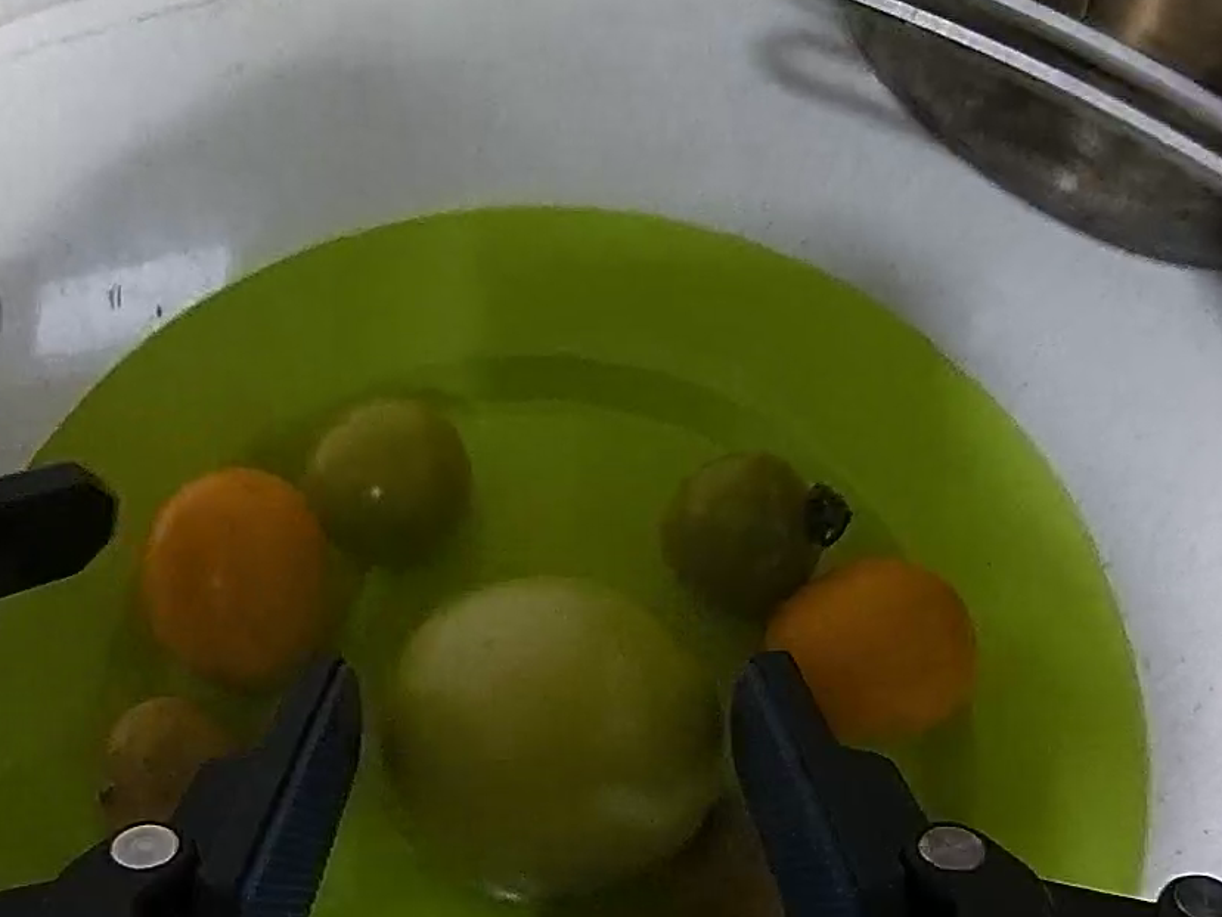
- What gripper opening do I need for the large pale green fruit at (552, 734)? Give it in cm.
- About 4.2 centimetres.
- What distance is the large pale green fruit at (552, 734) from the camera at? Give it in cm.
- About 10.2 centimetres.
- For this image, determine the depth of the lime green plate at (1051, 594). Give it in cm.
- About 14.8 centimetres.
